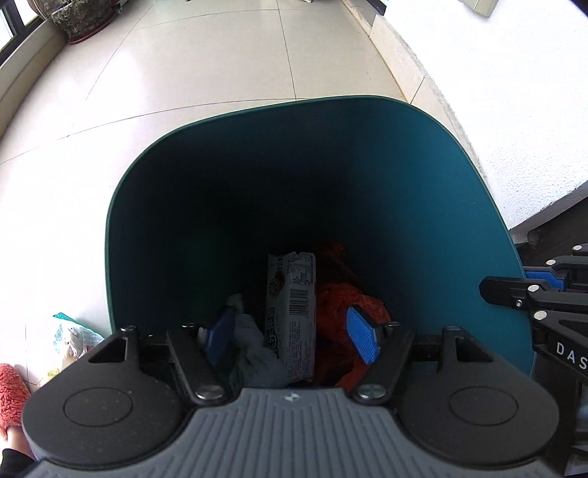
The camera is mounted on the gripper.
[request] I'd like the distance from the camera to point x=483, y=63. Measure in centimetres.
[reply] 30.4 cm from the camera.
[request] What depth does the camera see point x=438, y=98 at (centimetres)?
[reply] Roughly 44.0 cm.
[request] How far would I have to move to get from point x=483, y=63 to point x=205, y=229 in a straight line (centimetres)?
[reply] Roughly 50.4 cm.
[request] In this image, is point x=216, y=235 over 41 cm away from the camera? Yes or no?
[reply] no
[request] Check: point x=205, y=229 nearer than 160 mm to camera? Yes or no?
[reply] no
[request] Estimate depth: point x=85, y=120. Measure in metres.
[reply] Point x=85, y=120 sits about 0.492 m away.
